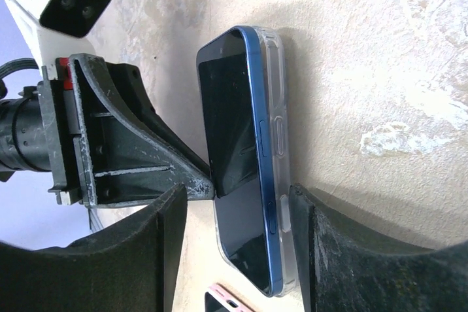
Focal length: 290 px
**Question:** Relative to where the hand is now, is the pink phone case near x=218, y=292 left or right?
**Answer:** left

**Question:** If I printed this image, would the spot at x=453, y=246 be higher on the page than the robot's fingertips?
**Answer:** no

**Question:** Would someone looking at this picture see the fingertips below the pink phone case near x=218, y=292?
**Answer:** no

